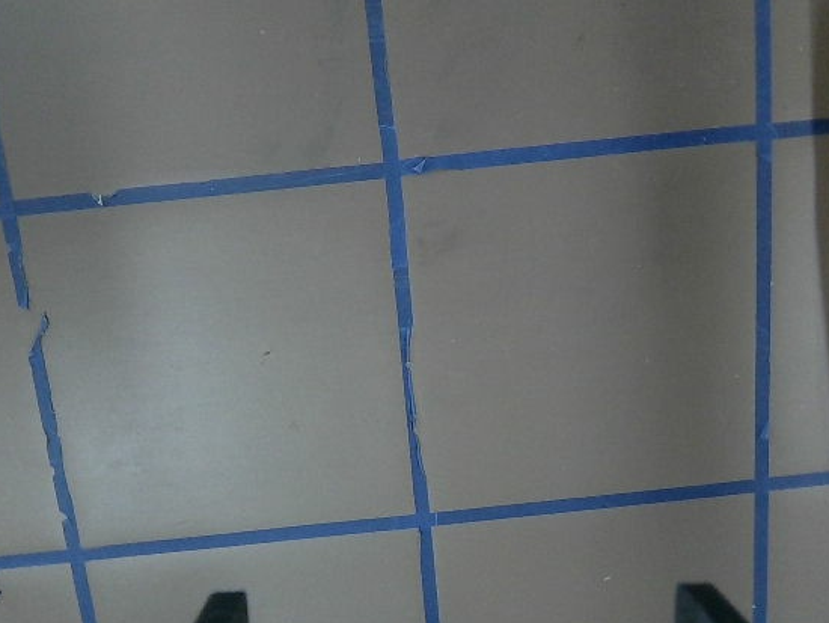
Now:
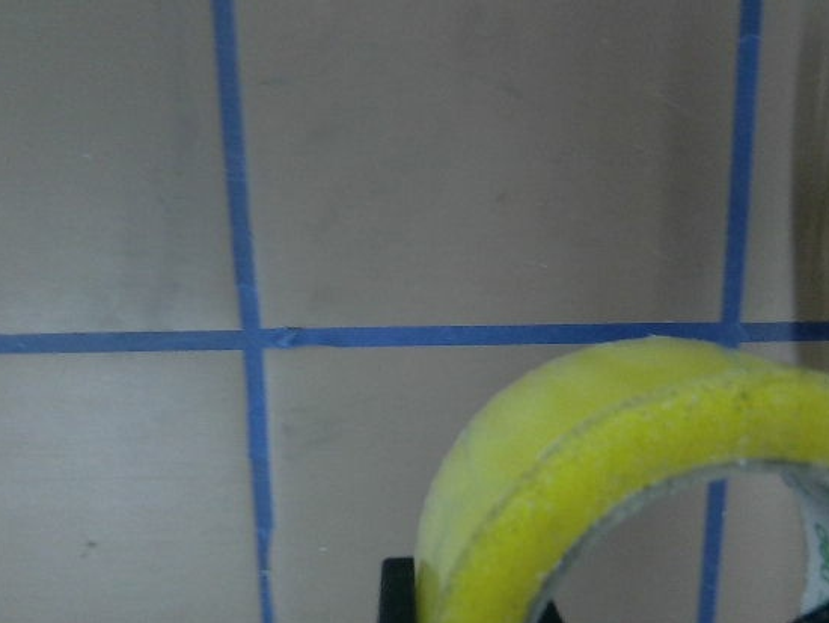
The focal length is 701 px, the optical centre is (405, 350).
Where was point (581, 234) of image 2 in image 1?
[642, 62]
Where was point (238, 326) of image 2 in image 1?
[381, 159]
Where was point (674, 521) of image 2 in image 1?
[733, 295]
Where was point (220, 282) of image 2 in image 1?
[366, 124]
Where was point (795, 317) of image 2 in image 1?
[813, 115]
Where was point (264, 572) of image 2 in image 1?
[408, 365]
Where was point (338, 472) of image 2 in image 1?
[463, 275]
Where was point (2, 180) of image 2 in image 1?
[196, 55]
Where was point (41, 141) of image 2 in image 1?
[226, 22]
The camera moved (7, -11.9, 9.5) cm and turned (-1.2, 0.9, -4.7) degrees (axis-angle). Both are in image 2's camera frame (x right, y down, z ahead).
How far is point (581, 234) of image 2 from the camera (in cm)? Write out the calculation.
Same point in image 1: (642, 62)
Lens distortion: small
With the camera's turn undone = (642, 62) rotated by (1.2, -0.9, 4.7) degrees = (655, 66)
Shift in y = 66 - 234 = -168 px
Pixels from centre = 66 - 350 = -284 px
Depth = (focal length · move down - pixels from centre · move ahead) / shift = (701 · (-11.9) - (-284) · 9.5) / (-168) = (-8341.9 - (-2698)) / (-168) = -5643.9 / (-168) = 33.6 cm
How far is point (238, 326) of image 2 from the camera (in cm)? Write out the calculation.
Same point in image 1: (381, 159)
Lens distortion: small
With the camera's turn undone = (381, 159) rotated by (1.2, -0.9, 4.7) degrees = (386, 141)
Shift in y = 141 - 326 = -185 px
Pixels from centre = 141 - 350 = -209 px
Depth = (focal length · move down - pixels from centre · move ahead) / shift = (701 · (-11.9) - (-209) · 9.5) / (-185) = (-8341.9 - (-1985.5)) / (-185) = -6356.4 / (-185) = 34.4 cm
